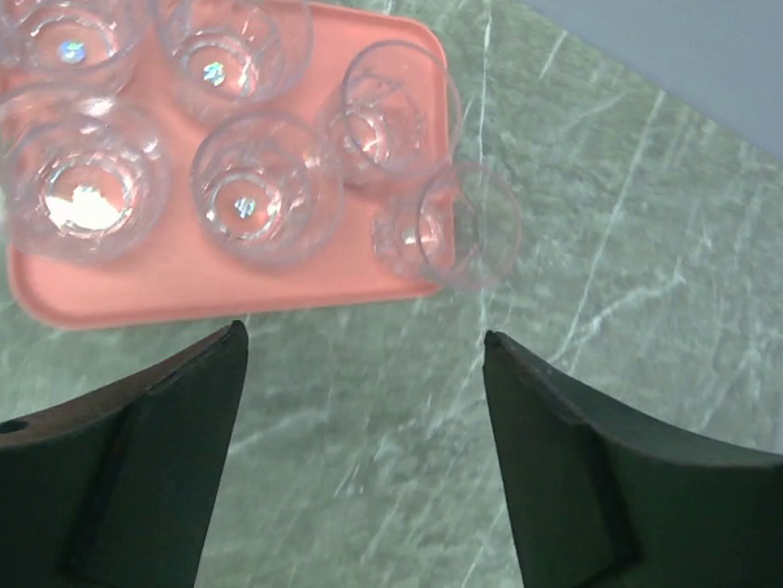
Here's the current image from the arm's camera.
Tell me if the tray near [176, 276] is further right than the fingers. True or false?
false

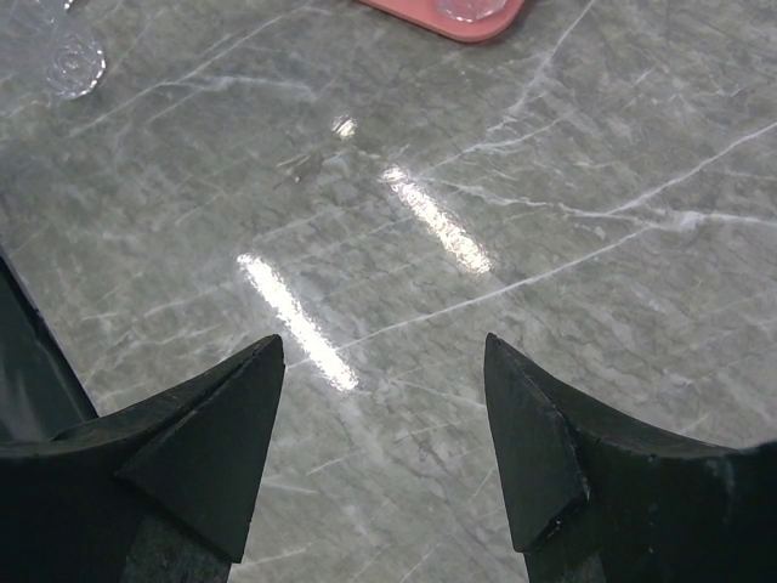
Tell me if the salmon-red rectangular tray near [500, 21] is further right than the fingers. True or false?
true

